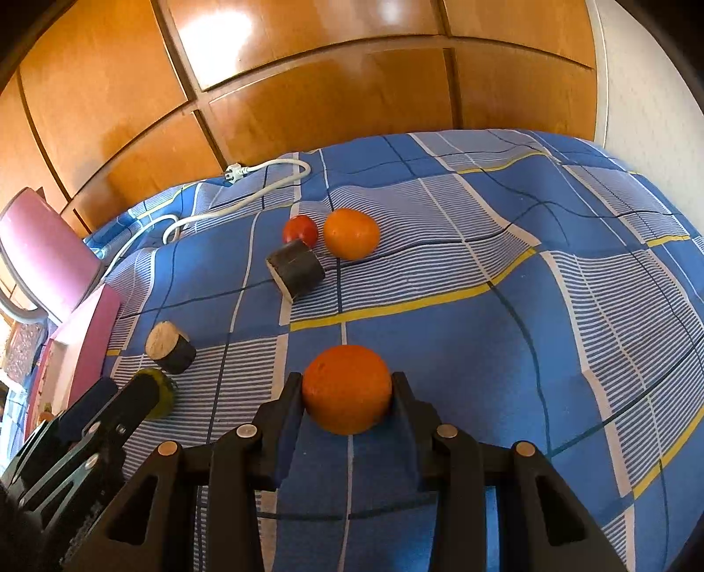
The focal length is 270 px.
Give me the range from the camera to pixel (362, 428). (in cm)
10 cm

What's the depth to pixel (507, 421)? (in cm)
9 cm

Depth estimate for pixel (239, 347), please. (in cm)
16 cm

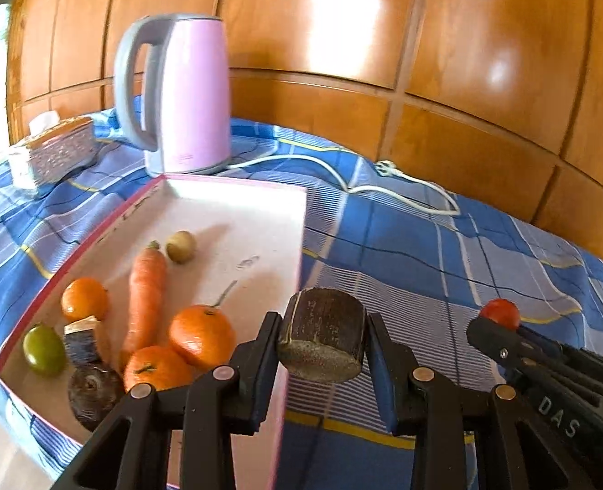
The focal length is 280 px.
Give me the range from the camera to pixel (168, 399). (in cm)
7 cm

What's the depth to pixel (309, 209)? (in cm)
35 cm

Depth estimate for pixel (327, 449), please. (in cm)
12 cm

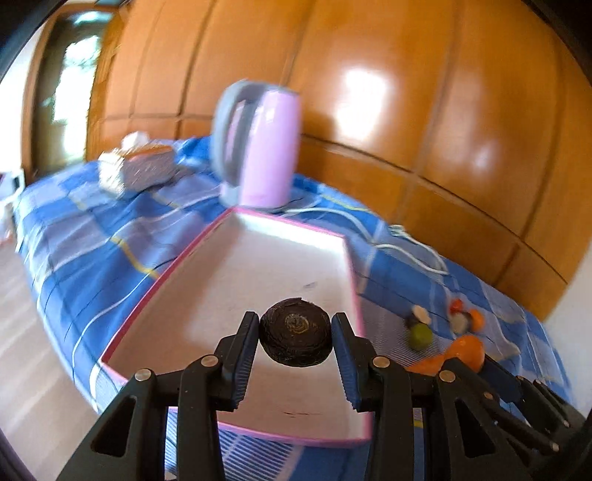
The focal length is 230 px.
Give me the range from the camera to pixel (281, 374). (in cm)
17 cm

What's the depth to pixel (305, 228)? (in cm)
35 cm

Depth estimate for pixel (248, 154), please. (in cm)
35 cm

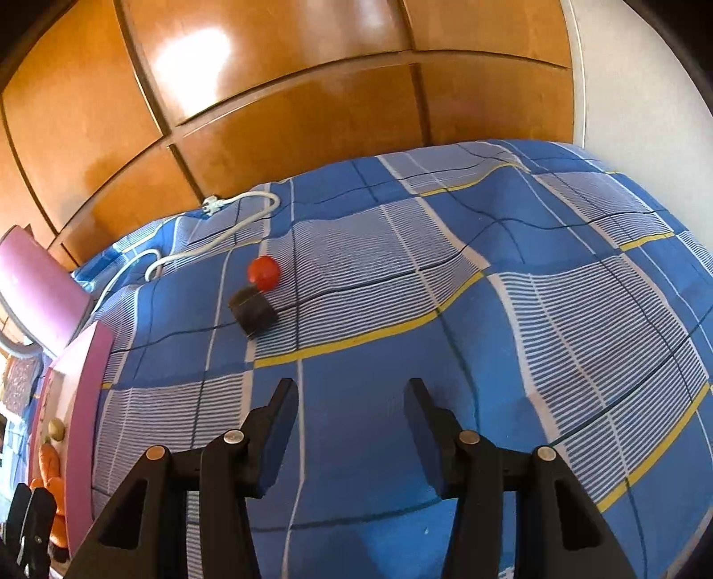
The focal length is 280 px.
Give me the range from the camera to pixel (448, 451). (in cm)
7 cm

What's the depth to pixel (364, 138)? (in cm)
37 cm

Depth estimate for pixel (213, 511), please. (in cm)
4 cm

